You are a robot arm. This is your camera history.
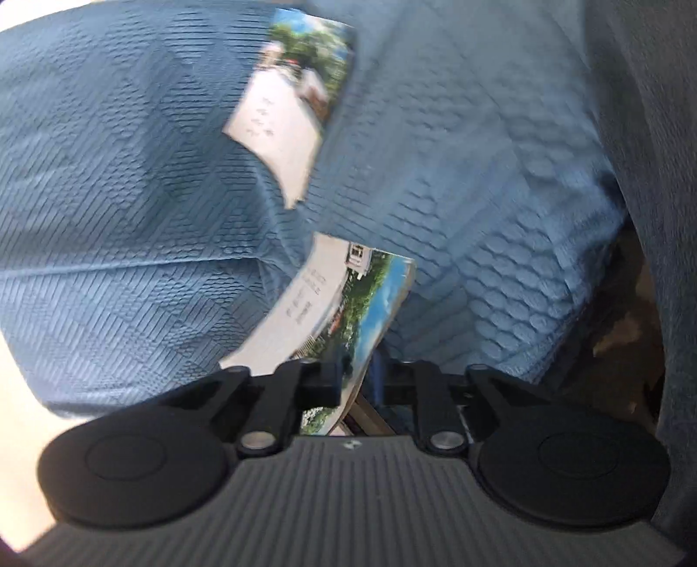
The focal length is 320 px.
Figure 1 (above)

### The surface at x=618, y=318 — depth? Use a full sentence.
Along the camera's viewing axis, the surface at x=618, y=318 is 11.4 centimetres out.

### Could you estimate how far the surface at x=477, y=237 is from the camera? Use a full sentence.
Looking through the camera, the surface at x=477, y=237 is about 16.9 centimetres away.

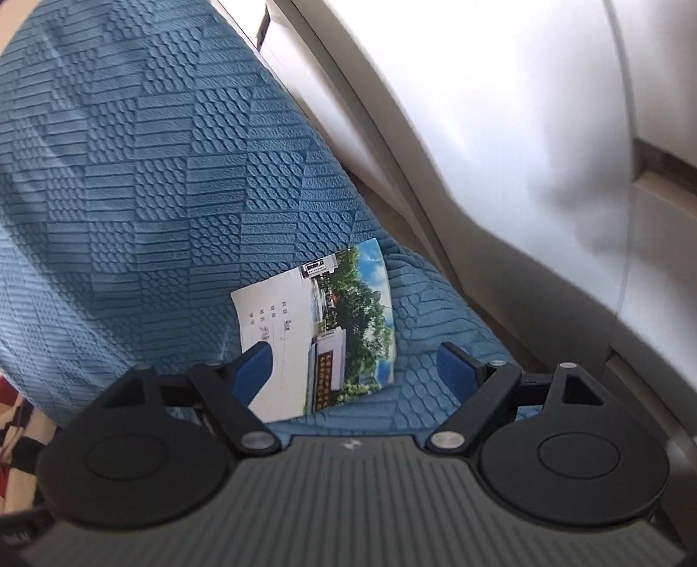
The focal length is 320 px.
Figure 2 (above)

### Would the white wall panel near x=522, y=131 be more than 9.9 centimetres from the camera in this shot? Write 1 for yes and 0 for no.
1

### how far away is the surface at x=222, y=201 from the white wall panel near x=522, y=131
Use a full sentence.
The distance from the white wall panel near x=522, y=131 to the surface at x=222, y=201 is 28.6 centimetres.

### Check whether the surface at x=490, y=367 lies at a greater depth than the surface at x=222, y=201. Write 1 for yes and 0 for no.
0

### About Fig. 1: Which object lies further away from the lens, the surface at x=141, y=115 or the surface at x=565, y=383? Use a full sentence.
Looking at the surface at x=141, y=115 and the surface at x=565, y=383, the one further back is the surface at x=141, y=115.

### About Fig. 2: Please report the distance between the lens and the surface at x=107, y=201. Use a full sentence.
From the lens, the surface at x=107, y=201 is about 26.0 centimetres away.

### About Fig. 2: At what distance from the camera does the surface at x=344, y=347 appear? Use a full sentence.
The camera is separated from the surface at x=344, y=347 by 29.2 centimetres.

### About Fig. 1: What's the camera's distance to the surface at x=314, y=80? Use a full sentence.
From where the picture was taken, the surface at x=314, y=80 is about 29.5 centimetres away.

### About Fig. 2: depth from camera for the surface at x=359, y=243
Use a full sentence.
From where the picture was taken, the surface at x=359, y=243 is about 35.0 centimetres away.

